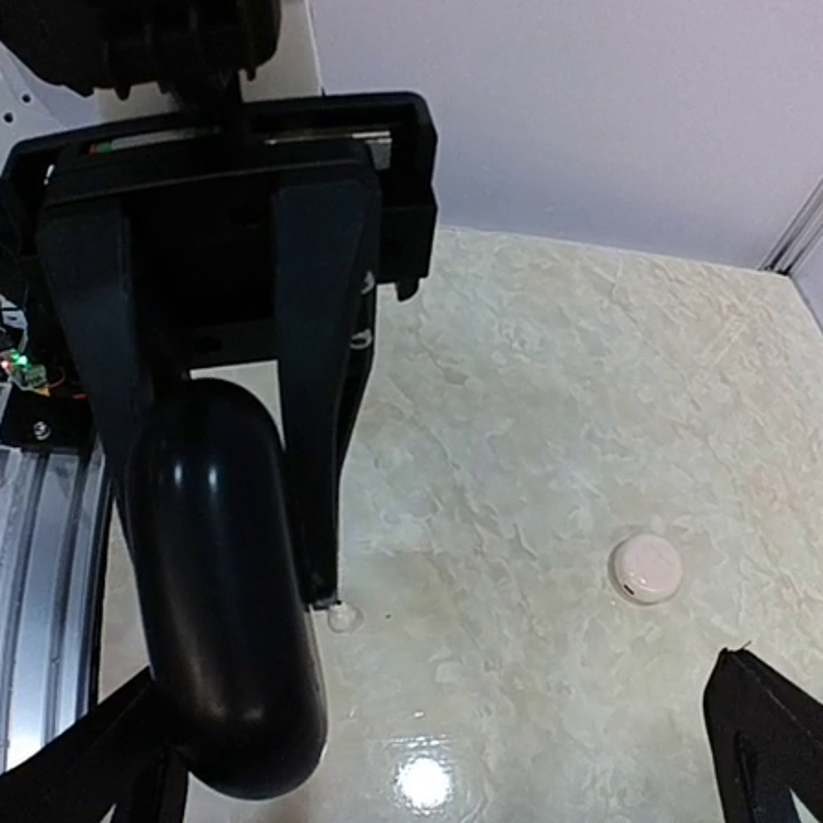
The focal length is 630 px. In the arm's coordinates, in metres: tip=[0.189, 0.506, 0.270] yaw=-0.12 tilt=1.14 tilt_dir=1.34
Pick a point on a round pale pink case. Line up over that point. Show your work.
Round pale pink case: pixel (647, 569)
Where the gripper would land: (338, 779)
Gap right in the image ≈ 0.194 m
Gap up in the image ≈ 0.131 m
Image right, in the arm's axes = (cos(yaw), sin(yaw)) = (cos(-0.12), sin(-0.12)) = (0.993, -0.120)
Image up, in the arm's axes = (-sin(yaw), cos(yaw)) = (0.120, 0.993)
Move = gap right × image right + gap up × image up = 0.194 × (0.993, -0.120) + 0.131 × (0.120, 0.993) = (0.208, 0.107) m
Goal = tip + move = (0.189, 0.506) + (0.208, 0.107) = (0.397, 0.613) m
Distance to move = √(0.208² + 0.107²) = 0.234 m
Lined up before moving (within 0.02 m)? 0.234 ≥ 0.02, so no
